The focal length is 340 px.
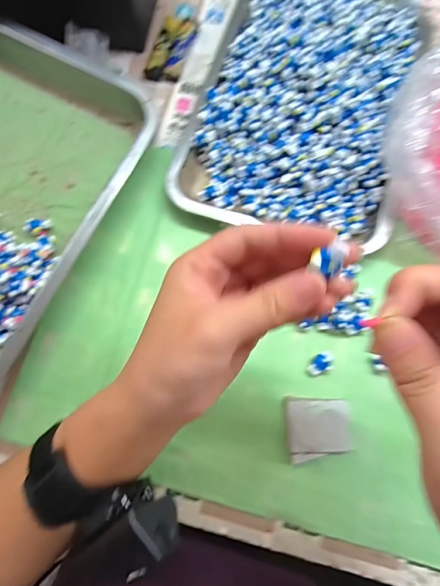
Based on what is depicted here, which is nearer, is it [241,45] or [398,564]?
[398,564]

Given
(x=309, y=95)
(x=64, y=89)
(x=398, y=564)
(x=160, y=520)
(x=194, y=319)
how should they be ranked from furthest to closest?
(x=64, y=89)
(x=309, y=95)
(x=398, y=564)
(x=160, y=520)
(x=194, y=319)

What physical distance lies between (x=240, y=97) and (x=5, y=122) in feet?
0.804

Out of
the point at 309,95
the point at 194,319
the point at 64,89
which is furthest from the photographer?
the point at 64,89

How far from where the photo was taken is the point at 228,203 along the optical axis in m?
0.319

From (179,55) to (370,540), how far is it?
1.589 ft

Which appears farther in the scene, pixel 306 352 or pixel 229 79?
pixel 229 79

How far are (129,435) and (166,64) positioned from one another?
0.370m

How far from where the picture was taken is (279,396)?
0.289 metres

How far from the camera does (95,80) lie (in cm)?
32.1

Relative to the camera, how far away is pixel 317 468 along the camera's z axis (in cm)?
27.2

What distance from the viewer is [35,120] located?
0.352 m

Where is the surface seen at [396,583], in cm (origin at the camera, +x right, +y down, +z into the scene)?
(13.0, 21.4, 24.9)

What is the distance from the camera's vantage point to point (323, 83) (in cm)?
30.9

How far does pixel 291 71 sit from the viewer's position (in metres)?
0.312

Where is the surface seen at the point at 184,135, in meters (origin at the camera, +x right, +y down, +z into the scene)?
(-0.036, -0.156, 0.337)

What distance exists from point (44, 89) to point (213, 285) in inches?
12.76

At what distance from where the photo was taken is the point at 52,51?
1.064 feet

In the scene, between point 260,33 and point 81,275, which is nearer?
point 81,275

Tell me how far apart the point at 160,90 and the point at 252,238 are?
0.942 ft

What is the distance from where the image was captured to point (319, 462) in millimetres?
273

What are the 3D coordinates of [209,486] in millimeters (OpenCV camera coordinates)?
(-8, 159, 277)
